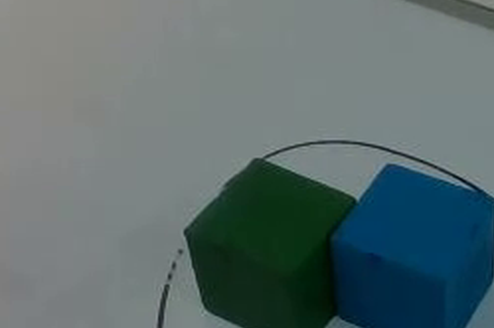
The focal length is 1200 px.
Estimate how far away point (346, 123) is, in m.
0.588
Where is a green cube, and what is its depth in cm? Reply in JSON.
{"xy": [259, 240], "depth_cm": 46.1}
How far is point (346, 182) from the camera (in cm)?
56.0
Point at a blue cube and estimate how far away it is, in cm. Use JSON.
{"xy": [413, 246], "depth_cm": 45.8}
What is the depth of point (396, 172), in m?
0.486
